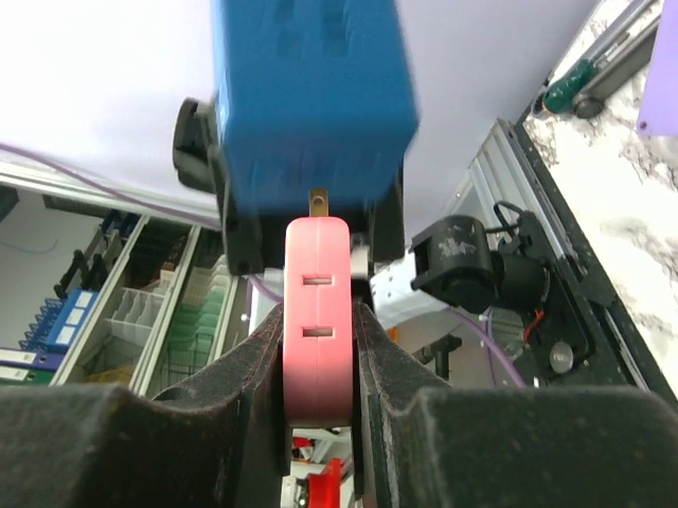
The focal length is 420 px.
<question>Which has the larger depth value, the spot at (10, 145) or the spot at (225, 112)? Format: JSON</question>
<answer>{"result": "spot at (10, 145)"}</answer>
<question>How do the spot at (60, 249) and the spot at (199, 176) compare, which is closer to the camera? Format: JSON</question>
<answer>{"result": "spot at (199, 176)"}</answer>
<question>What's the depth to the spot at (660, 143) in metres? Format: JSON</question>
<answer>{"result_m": 0.351}</answer>
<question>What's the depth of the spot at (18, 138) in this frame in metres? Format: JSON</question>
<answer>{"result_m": 0.651}</answer>
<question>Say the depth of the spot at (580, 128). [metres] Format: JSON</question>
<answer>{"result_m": 0.452}</answer>
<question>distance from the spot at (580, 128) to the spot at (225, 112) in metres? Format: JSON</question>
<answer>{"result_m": 0.459}</answer>
